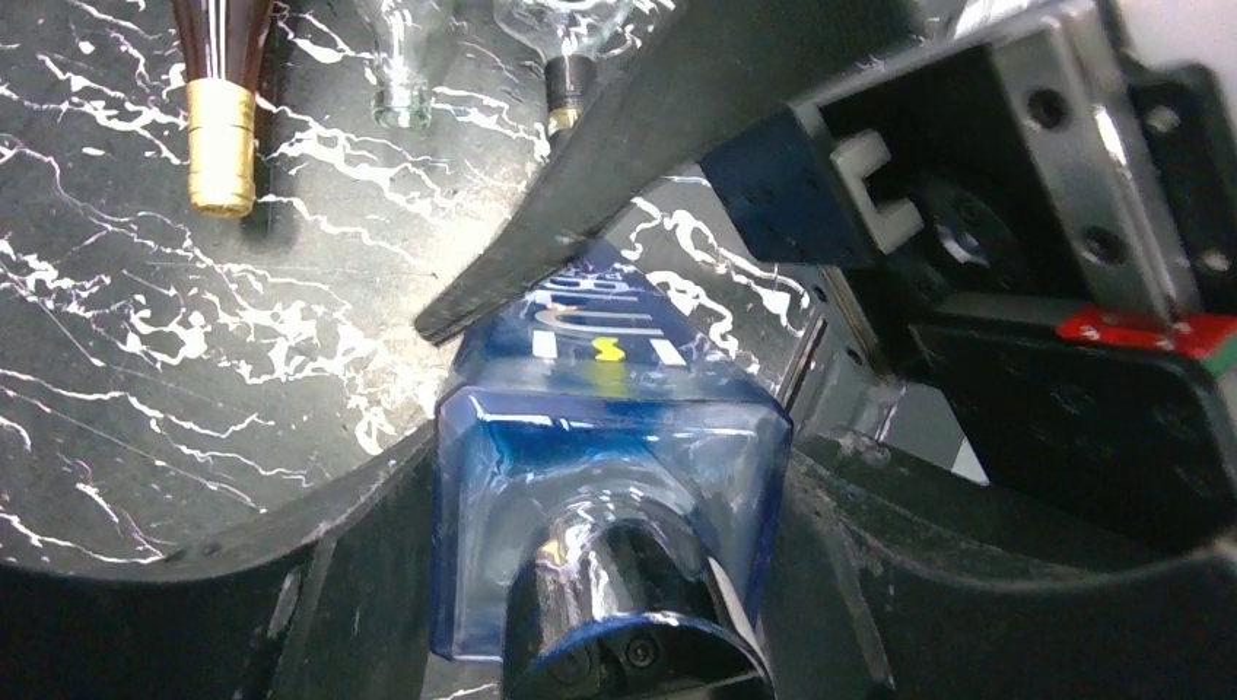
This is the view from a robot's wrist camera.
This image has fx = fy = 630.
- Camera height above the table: 37 centimetres
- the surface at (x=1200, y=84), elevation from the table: 32 centimetres
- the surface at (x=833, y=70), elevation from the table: 31 centimetres
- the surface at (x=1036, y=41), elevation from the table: 31 centimetres
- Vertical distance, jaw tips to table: 22 centimetres
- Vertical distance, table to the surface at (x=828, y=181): 27 centimetres
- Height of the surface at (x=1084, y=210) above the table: 30 centimetres
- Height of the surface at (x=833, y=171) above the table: 27 centimetres
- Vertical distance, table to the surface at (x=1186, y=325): 31 centimetres
